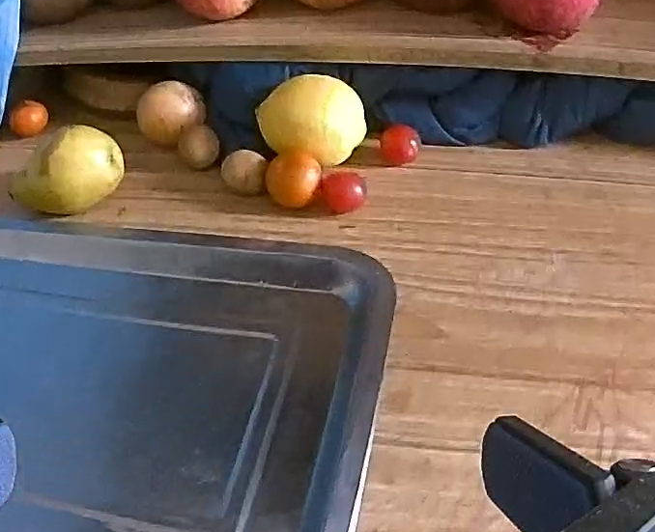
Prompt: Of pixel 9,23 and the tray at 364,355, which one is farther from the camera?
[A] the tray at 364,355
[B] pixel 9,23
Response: B

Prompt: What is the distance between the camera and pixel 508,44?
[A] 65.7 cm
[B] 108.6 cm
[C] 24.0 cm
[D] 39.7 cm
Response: D

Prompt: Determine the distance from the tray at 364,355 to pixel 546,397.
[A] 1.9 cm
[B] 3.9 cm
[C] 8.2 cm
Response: C

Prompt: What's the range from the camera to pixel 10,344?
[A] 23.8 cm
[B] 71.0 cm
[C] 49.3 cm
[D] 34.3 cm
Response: D

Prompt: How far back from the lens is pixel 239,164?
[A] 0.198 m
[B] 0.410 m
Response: B

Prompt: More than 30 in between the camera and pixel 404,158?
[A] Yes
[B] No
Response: B

